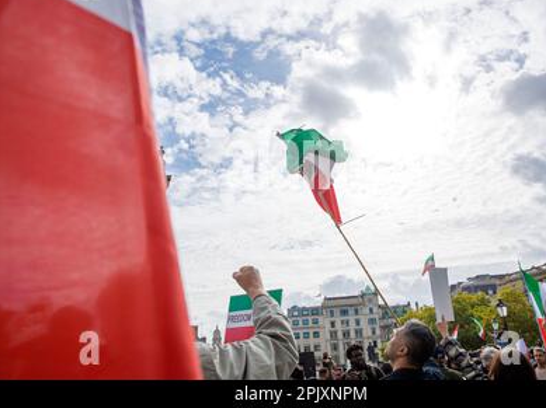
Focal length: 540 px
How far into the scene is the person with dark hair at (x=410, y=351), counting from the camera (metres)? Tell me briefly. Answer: Somewhere near 2.90 m.
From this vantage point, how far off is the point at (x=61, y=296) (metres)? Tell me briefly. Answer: It's about 1.61 m away.
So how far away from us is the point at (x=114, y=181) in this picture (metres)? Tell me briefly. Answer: 1.66 m or so.
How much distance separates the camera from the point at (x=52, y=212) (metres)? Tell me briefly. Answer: That's 1.65 m.
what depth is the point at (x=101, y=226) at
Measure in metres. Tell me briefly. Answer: Approximately 1.64 m.
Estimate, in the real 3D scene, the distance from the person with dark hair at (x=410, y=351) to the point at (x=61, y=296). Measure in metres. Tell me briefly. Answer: roughly 1.92 m
